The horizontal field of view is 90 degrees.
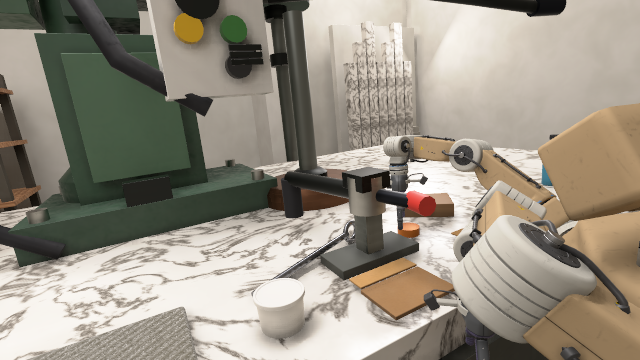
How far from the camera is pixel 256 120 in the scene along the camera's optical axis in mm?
3771

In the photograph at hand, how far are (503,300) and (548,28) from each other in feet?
13.740

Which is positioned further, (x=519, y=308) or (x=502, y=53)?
(x=502, y=53)

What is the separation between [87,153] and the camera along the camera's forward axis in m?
1.229

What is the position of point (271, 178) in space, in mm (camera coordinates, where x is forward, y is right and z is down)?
(1470, -222, -7)

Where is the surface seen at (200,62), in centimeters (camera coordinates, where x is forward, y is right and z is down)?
(111.7, -41.6, -40.9)

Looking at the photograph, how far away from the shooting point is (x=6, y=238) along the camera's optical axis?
1.038m

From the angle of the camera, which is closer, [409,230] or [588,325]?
[588,325]

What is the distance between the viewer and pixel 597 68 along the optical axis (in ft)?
10.133

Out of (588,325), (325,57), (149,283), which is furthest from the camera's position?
(325,57)

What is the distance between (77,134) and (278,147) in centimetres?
232.4

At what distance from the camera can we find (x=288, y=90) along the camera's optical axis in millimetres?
1746

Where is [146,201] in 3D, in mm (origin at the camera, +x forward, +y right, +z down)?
(1227, -663, 82)

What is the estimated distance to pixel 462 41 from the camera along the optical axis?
4260 millimetres

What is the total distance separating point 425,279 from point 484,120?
405.9 centimetres

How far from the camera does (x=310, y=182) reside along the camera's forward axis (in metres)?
1.019

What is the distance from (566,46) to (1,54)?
539.3 centimetres

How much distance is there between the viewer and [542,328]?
10.64 inches

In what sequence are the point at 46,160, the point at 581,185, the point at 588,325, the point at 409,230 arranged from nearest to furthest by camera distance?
the point at 588,325, the point at 581,185, the point at 409,230, the point at 46,160

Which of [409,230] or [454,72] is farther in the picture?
[454,72]

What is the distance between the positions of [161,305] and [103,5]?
1.165 metres

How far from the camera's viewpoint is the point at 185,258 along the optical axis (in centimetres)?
102.1

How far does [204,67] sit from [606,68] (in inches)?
145.85
